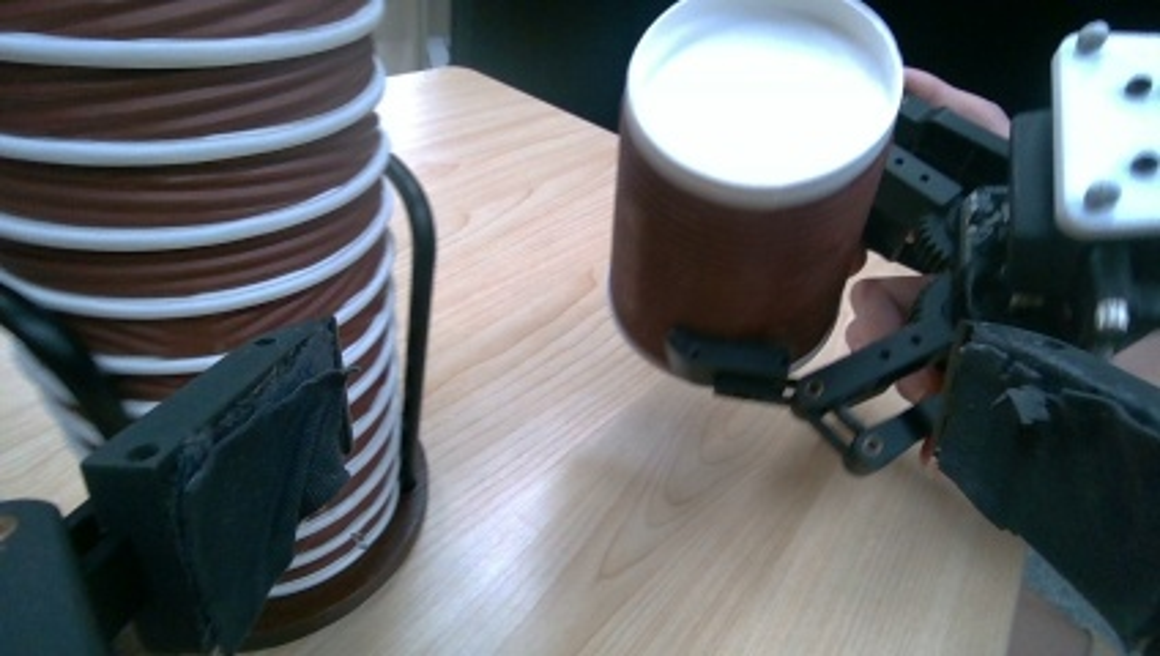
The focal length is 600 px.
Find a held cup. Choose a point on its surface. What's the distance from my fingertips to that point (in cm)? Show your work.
Where the fingertips would meet: pixel (630, 367), depth ≈ 11.4 cm
Held cup: pixel (745, 176), depth ≈ 14.3 cm
Ahead = object depth - fingertip depth = 14.3 - 11.4 = 2.9 cm
Right of the fingertips ≈ 3.0 cm
Down from the fingertips ≈ -4.4 cm
Straight-line distance = √(ahead² + right² + down²) = √(2.9² + 3.0² + (-4.4)²) = 6.1 cm
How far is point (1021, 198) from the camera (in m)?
0.146
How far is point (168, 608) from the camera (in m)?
0.061
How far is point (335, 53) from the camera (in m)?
0.111
